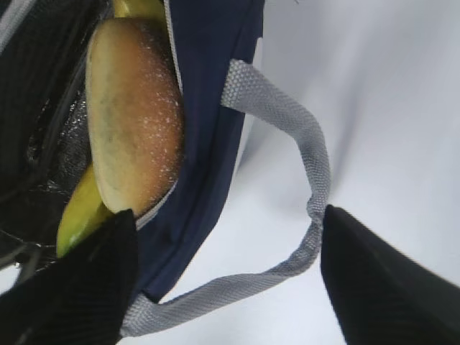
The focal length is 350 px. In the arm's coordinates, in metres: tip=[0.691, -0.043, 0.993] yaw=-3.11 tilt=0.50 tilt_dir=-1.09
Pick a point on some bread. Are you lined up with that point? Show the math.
Bread: pixel (133, 122)
Where the gripper would land: (275, 191)
Offset right in the image ≈ -0.053 m
Offset up in the image ≈ 0.044 m
Image right, in the arm's axes = (cos(yaw), sin(yaw)) = (cos(-3.11), sin(-3.11)) = (-1.000, -0.032)
Image up, in the arm's axes = (-sin(yaw), cos(yaw)) = (0.032, -1.000)
Move = offset right × image right + offset up × image up = -0.053 × (-1.000, -0.032) + 0.044 × (0.032, -1.000) = (0.054, -0.042) m
Target = tip + move = (0.691, -0.043) + (0.054, -0.042) = (0.745, -0.085) m
Length of the move = √(0.054² + (-0.042)²) = 0.068 m
Lined up (within 0.02 m)? 0.068 ≥ 0.02, so no
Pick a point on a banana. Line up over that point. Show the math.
Banana: pixel (83, 211)
Where the gripper would land: (275, 191)
Offset right in the image ≈ -0.105 m
Offset up in the image ≈ -0.005 m
Image right, in the arm's axes = (cos(yaw), sin(yaw)) = (cos(-3.11), sin(-3.11)) = (-1.000, -0.032)
Image up, in the arm's axes = (-sin(yaw), cos(yaw)) = (0.032, -1.000)
Move = offset right × image right + offset up × image up = -0.105 × (-1.000, -0.032) + (-0.005) × (0.032, -1.000) = (0.105, 0.008) m
Target = tip + move = (0.691, -0.043) + (0.105, 0.008) = (0.796, -0.035) m
Length of the move = √(0.105² + 0.008²) = 0.105 m
Lined up to begin with (within 0.02 m)? 0.105 ≥ 0.02, so no
